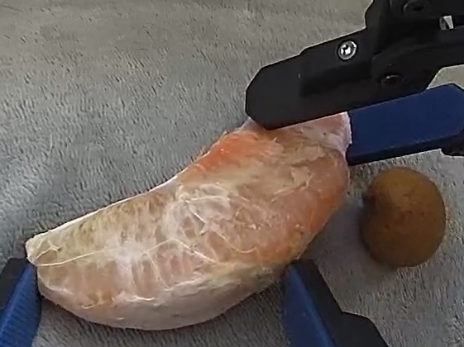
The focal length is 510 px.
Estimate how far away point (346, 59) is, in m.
0.10
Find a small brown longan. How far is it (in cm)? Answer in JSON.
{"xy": [403, 224], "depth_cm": 13.1}
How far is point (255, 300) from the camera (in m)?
0.13
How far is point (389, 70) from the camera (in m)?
0.10
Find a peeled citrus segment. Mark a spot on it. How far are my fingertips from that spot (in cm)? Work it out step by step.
Where the fingertips would meet: at (160, 271), depth: about 13.1 cm
Peeled citrus segment: at (164, 258), depth: about 10.8 cm
Ahead = object depth - fingertip depth = 10.8 - 13.1 = -2.3 cm
Right of the fingertips: about 0.1 cm
Down from the fingertips: about -0.9 cm
Distance = sqrt(ahead^2 + right^2 + down^2) = sqrt((-2.3)^2 + 0.1^2 + (-0.9)^2) = 2.5 cm
